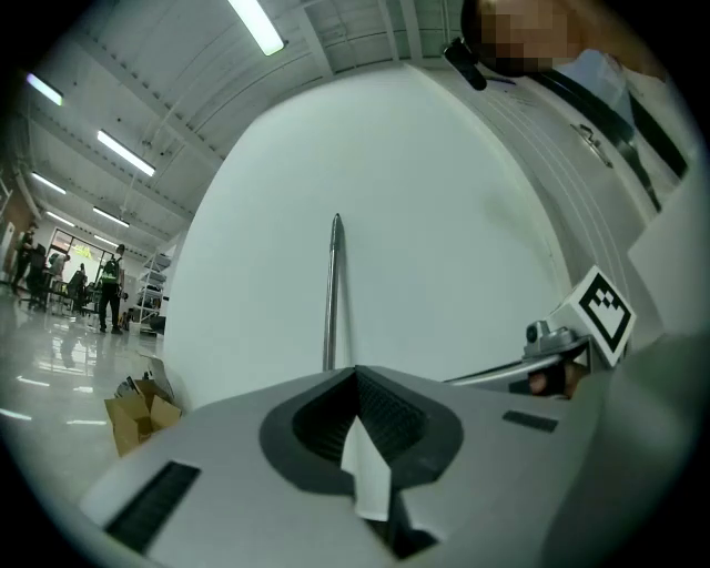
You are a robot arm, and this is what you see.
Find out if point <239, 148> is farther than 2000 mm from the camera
no

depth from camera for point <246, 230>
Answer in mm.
around 532 mm

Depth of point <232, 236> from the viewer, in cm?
around 54.8 cm

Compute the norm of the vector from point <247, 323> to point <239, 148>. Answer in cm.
around 134.5 cm

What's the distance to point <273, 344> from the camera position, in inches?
around 15.5 in

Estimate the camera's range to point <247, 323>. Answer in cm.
around 42.9 cm

